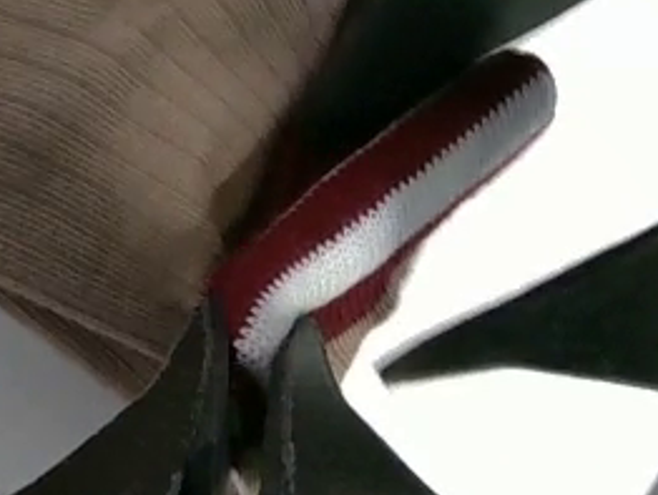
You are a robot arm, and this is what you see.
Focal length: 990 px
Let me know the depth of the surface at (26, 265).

5.5 in

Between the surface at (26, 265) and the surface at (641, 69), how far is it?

6.9 in

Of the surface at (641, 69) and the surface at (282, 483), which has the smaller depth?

the surface at (282, 483)

